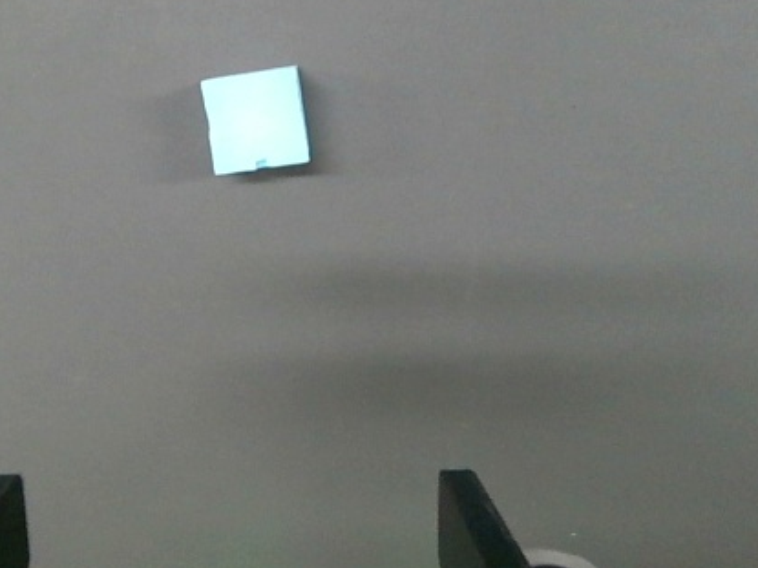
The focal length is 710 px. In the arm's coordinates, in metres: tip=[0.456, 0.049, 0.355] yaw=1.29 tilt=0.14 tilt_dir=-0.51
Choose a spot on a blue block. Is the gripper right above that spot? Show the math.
Blue block: pixel (251, 106)
Where the gripper would land: (282, 222)
Offset right in the picture ≈ -0.016 m
Offset up in the picture ≈ 0.086 m
Picture right, in the arm's axes = (cos(yaw), sin(yaw)) = (cos(1.29), sin(1.29)) = (0.277, 0.961)
Picture up, in the arm's axes = (-sin(yaw), cos(yaw)) = (-0.961, 0.277)
Move = offset right * picture right + offset up * picture up = -0.016 * (0.277, 0.961) + 0.086 * (-0.961, 0.277) = (-0.087, 0.008) m
Target = tip + move = (0.456, 0.049) + (-0.087, 0.008) = (0.369, 0.057) m
Distance to move = sqrt((-0.087)^2 + 0.008^2) = 0.087 m
Lined up (within 0.02 m)? 0.087 >= 0.02, so no
